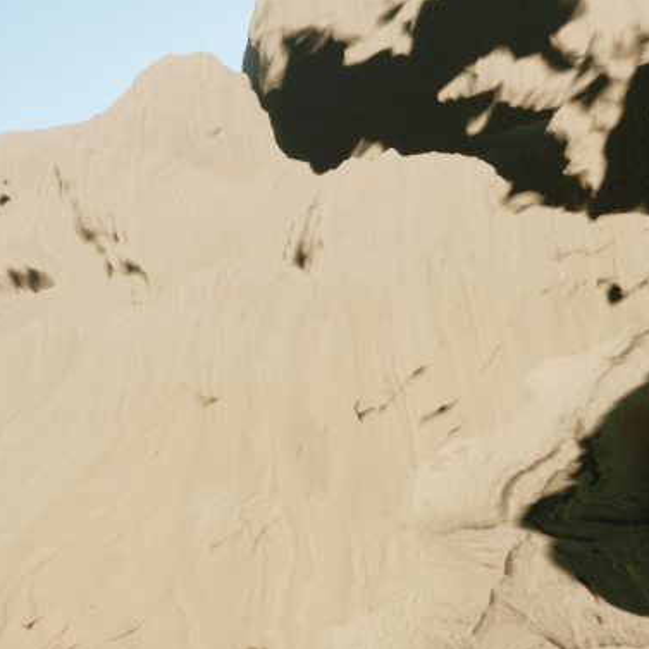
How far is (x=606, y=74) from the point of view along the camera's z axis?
3854 centimetres

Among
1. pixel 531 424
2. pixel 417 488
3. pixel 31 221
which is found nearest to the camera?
pixel 417 488

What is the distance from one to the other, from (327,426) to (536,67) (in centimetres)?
2851

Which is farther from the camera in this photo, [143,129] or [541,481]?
[143,129]

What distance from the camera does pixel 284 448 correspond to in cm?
2536

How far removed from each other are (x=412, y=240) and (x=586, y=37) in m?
15.3

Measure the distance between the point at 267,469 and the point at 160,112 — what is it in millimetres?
34328

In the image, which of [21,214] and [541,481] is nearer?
[541,481]

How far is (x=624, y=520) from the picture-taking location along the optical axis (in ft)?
78.7

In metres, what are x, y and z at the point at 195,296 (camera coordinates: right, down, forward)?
(-7.74, -1.49, 32.24)

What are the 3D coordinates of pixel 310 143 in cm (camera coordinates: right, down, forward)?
(-177, -1595, 5367)

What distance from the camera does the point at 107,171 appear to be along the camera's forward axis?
1598 inches

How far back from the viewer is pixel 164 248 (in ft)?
121

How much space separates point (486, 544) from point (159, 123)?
39.8 m

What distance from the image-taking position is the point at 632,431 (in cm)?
2903

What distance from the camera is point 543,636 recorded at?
20.0 metres

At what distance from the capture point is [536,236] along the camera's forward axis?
135 ft

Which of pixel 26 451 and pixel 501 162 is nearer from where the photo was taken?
pixel 26 451

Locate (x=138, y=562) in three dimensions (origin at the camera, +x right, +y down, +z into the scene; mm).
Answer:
(-7375, 9426, 19901)

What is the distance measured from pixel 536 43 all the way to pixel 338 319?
953 inches

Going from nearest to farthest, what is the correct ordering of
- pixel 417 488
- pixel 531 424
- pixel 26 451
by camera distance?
pixel 26 451 → pixel 417 488 → pixel 531 424

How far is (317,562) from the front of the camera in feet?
79.6

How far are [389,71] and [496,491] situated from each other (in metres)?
34.6
